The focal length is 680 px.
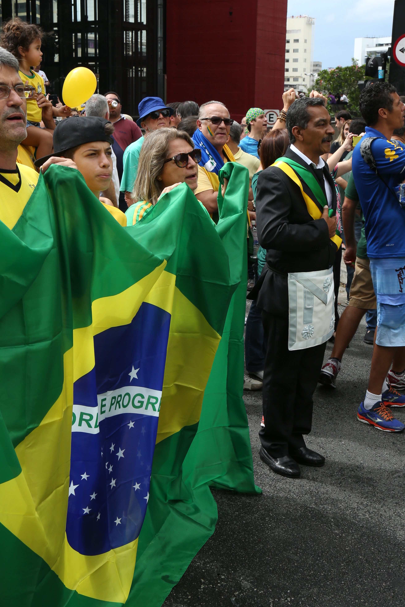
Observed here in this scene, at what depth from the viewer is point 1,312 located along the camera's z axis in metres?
2.13

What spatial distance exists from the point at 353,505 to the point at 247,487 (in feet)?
1.89

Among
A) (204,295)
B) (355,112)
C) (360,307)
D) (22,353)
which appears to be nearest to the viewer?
(22,353)

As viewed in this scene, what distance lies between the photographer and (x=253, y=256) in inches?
214

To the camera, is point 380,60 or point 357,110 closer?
point 380,60

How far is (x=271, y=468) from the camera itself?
4040 mm

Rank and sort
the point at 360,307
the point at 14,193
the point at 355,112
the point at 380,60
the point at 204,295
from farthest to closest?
the point at 355,112
the point at 380,60
the point at 360,307
the point at 204,295
the point at 14,193

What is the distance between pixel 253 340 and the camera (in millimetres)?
5372

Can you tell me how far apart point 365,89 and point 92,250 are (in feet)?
8.67

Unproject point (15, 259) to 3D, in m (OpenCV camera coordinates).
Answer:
(-0.59, -0.14, 2.13)

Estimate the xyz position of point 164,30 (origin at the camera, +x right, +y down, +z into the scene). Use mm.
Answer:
(-1244, -9071, 22426)

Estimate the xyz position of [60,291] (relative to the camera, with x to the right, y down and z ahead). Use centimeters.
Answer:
(-49, -4, 235)

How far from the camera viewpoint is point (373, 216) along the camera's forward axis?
445 centimetres

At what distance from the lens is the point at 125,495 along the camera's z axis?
274cm

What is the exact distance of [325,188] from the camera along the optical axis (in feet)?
12.7

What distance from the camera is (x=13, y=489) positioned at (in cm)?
206

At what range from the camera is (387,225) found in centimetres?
441

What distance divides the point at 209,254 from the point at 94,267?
736mm

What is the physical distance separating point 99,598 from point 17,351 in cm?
102

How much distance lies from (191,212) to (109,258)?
2.04 ft

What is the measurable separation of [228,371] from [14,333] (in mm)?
1567

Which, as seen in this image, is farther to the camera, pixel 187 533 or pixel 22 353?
pixel 187 533

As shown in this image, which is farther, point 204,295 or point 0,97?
point 204,295
